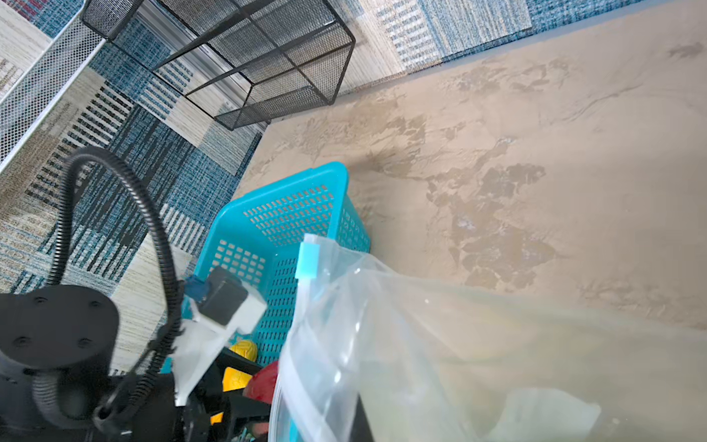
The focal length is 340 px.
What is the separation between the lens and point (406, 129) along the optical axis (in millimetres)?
504

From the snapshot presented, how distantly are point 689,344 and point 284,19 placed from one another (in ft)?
2.064

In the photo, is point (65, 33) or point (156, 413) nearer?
point (156, 413)

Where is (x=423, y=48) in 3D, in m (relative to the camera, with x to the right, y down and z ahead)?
(0.110, -0.258, 0.547)

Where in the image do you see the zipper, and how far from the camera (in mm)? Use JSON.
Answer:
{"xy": [298, 408], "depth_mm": 81}

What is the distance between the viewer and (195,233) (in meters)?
0.781

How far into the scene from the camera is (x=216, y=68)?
29.00 inches

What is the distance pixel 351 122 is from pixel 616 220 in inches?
16.51

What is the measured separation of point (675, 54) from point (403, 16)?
1.069 feet

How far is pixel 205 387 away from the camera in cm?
26.5

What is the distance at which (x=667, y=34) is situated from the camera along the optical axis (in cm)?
33.8

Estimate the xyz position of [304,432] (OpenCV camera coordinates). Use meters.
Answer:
(-0.011, 0.045, 0.076)

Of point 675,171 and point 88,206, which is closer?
point 675,171

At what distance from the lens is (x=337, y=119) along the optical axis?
0.641 metres

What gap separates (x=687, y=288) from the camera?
0.245m

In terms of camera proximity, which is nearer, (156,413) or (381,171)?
(156,413)

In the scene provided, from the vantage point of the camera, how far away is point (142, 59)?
0.689 metres

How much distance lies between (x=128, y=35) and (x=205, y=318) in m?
0.689
